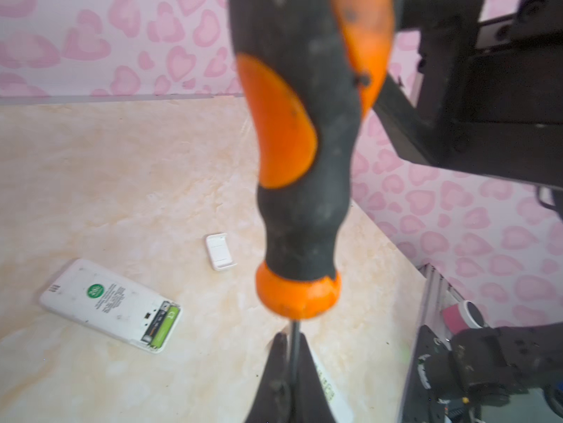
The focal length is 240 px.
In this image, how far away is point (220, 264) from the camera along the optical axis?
365 millimetres

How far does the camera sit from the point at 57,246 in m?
0.287

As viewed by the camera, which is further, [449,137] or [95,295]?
[95,295]

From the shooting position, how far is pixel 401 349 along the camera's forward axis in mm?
443

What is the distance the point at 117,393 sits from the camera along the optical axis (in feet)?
0.786

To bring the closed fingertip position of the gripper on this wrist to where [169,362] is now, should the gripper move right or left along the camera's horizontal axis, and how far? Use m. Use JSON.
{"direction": "left", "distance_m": 0.128}

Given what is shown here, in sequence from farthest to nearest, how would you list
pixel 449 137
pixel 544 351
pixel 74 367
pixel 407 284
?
pixel 407 284
pixel 544 351
pixel 74 367
pixel 449 137

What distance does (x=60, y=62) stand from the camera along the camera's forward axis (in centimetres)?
39.6

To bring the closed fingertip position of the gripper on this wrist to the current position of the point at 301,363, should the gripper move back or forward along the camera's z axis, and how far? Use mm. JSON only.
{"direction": "back", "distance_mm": 20}

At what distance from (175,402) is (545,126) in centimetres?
34.7

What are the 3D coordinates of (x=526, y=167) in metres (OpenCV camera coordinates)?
(0.093, -0.016, 0.087)

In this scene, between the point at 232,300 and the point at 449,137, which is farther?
the point at 232,300

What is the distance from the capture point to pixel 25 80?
1.251 feet

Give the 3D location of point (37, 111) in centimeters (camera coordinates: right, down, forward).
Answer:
(-37.3, -14.3, 37.1)

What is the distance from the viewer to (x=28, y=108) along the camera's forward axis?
1.202ft

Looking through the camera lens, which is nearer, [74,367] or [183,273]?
[74,367]

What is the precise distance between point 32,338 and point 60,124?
297 mm

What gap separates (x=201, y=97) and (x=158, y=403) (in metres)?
0.594

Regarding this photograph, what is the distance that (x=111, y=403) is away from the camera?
0.234 m

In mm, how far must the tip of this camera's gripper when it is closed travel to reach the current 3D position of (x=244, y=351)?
256

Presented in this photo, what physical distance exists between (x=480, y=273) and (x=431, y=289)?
14.4 centimetres

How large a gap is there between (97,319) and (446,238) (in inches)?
29.54

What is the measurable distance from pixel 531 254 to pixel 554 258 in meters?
0.038

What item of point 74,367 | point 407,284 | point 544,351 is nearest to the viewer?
point 74,367

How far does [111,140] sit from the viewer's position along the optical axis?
403 millimetres

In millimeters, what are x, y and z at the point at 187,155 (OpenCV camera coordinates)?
(-183, -103, 468)

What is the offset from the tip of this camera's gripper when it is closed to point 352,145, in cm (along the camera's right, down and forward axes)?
(1.6, -6.6, -3.6)
